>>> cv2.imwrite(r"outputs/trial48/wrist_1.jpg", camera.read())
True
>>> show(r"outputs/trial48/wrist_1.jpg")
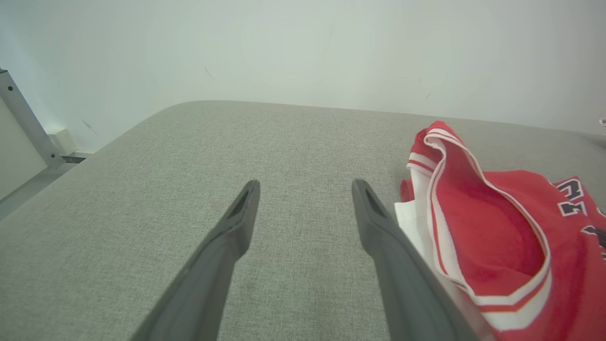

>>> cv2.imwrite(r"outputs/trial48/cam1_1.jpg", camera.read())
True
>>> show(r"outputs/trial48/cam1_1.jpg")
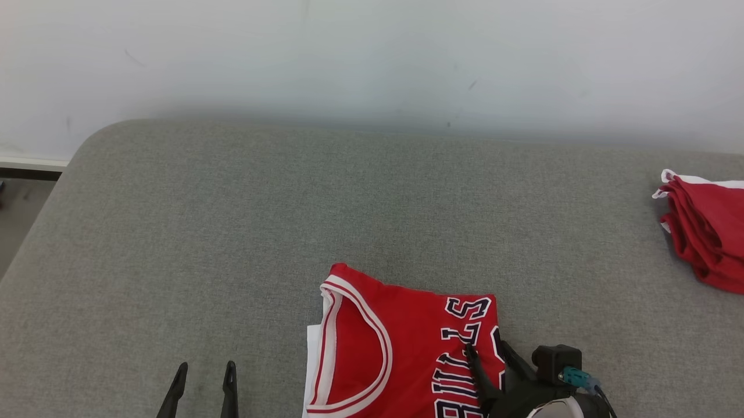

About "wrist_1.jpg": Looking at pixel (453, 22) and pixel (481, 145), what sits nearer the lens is pixel (481, 145).
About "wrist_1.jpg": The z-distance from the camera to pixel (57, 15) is 54 cm.
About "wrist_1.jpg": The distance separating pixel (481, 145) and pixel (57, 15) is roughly 100 cm.
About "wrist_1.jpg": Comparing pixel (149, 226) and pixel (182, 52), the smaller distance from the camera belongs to pixel (149, 226).
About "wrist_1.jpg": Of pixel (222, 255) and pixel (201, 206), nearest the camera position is pixel (222, 255).
